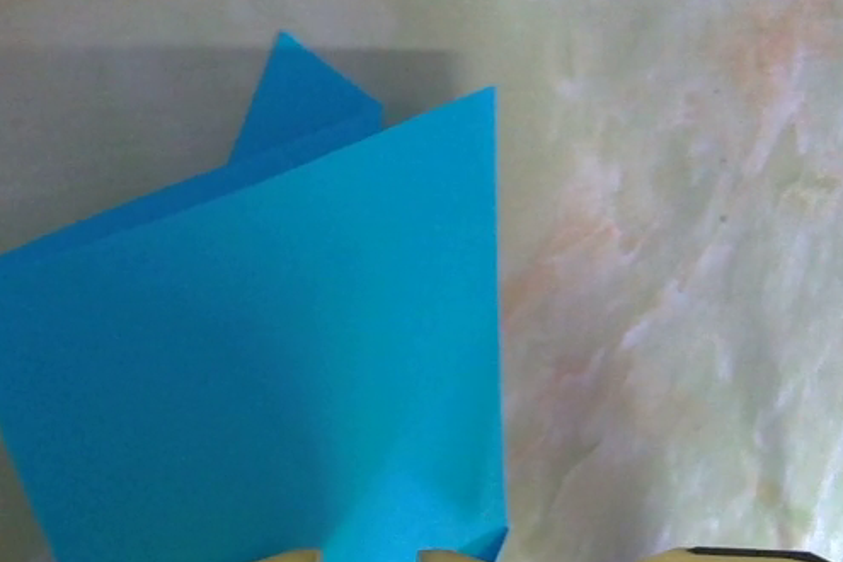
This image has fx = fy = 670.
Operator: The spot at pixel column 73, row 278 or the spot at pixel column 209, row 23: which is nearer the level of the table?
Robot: the spot at pixel column 209, row 23
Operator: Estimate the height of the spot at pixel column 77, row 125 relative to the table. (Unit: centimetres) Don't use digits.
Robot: zero centimetres
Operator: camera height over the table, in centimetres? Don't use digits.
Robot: nine centimetres
